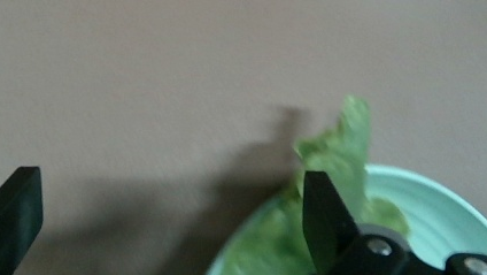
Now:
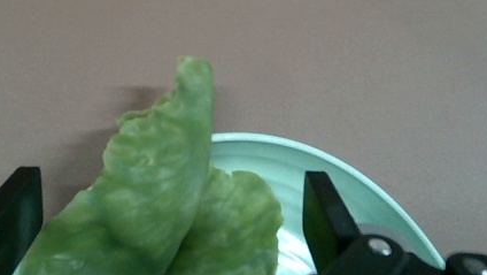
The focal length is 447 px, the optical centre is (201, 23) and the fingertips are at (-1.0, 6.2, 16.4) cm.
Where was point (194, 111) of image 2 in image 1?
[354, 147]
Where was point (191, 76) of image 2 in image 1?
[353, 114]
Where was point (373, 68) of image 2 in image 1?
out of view
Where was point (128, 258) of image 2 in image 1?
[297, 263]
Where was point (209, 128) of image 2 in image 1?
[364, 162]
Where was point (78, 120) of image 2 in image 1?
[243, 131]
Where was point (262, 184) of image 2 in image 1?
[397, 211]
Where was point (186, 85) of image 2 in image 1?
[350, 123]
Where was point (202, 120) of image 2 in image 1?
[360, 155]
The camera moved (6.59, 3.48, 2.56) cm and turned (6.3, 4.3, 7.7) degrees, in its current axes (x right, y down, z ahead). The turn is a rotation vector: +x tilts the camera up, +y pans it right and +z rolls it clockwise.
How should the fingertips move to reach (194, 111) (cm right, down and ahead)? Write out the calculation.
Same point in image 1: (354, 147)
Lens distortion: small
Corrected for the turn = (354, 147) rotated by (-6.3, -4.3, -7.7) degrees = (341, 178)
Parallax in x = 341 - 194 = 147 px
Pixels from centre = 341 - 201 = 140 px
Depth = (focal length * move right - pixels from centre * move ahead) / parallax = (447 * 6.59 - 140 * 2.56) / 147 = (2945.73 - 358.4) / 147 = 2587.33 / 147 = 17.6 cm
Right of the camera = (x - centre x) * depth / focal length = (194 - 201) * 17.6 / 447 = -0.3 cm
Down from the camera = (y - centre y) * depth / focal length = (111 - 23) * 17.6 / 447 = 3.5 cm
From the fingertips = (right, down, depth) - fingertips = (-0.3, 3.5, 17.6) - (-1.0, 6.2, 16.4) = (0.7, -2.7, 1.2) cm
Between the fingers? no
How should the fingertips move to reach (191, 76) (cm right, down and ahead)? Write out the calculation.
Same point in image 1: (353, 114)
Lens distortion: small
Corrected for the turn = (353, 114) rotated by (-6.3, -4.3, -7.7) degrees = (334, 144)
Parallax in x = 334 - 191 = 143 px
Pixels from centre = 334 - 201 = 133 px
Depth = (focal length * move right - pixels from centre * move ahead) / parallax = (447 * 6.59 - 133 * 2.56) / 143 = (2945.73 - 340.48) / 143 = 2605.25 / 143 = 18.2 cm
Right of the camera = (x - centre x) * depth / focal length = (191 - 201) * 18.2 / 447 = -0.4 cm
Down from the camera = (y - centre y) * depth / focal length = (76 - 23) * 18.2 / 447 = 2.2 cm
From the fingertips = (right, down, depth) - fingertips = (-0.4, 2.2, 18.2) - (-1.0, 6.2, 16.4) = (0.6, -4.0, 1.8) cm
Between the fingers? no
